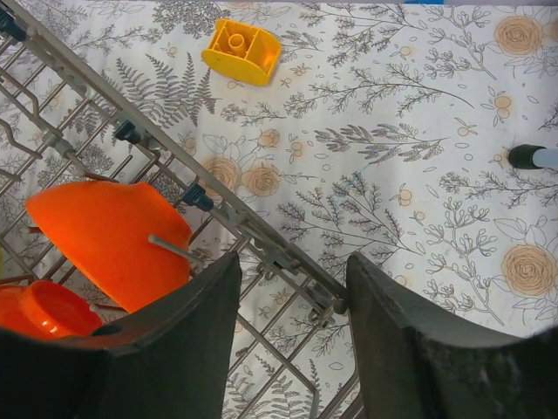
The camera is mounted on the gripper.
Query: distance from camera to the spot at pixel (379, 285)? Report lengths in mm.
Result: 104 mm
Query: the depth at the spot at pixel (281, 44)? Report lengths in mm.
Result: 354 mm
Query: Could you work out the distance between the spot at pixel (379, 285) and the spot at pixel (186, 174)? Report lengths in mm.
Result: 263 mm
